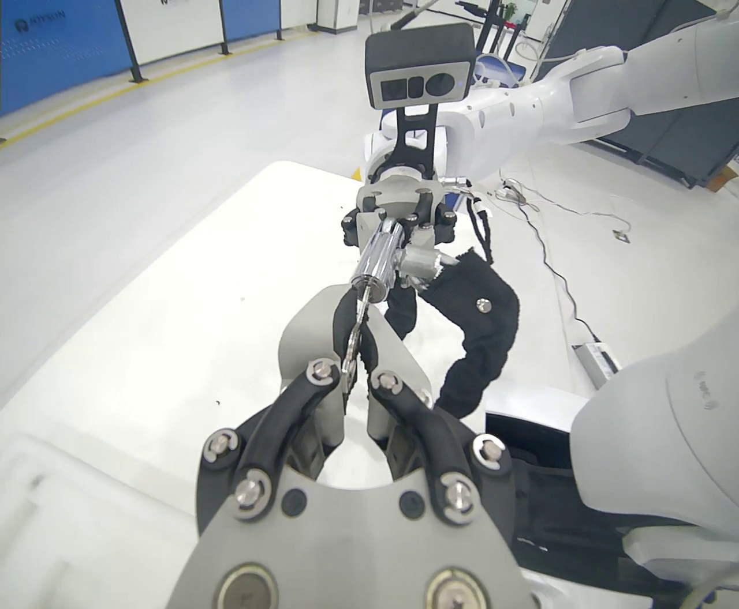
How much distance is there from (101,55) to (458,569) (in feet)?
12.224

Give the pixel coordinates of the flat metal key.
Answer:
(353, 346)

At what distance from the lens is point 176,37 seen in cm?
263.6

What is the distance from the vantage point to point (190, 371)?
14.57 inches

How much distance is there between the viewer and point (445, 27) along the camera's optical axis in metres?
0.152

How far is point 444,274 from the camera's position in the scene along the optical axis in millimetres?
141

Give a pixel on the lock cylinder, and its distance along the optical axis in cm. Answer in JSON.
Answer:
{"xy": [377, 262], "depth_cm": 13.5}

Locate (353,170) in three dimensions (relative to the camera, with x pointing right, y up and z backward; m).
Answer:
(0.002, 1.017, -2.016)

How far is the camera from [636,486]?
0.906 feet

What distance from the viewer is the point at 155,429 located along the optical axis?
319mm

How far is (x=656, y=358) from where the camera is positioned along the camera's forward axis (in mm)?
306

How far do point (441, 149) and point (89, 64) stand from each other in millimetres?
3436

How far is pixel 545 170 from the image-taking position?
2494 millimetres

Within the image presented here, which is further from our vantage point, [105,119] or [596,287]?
[105,119]

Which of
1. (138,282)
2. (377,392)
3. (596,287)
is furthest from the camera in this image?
(596,287)

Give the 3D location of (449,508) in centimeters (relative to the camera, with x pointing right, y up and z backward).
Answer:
(2.0, -4.1, -5.5)

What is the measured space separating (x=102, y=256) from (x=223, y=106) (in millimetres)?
1910

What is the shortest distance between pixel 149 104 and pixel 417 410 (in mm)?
3223

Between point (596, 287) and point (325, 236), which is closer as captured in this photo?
point (325, 236)
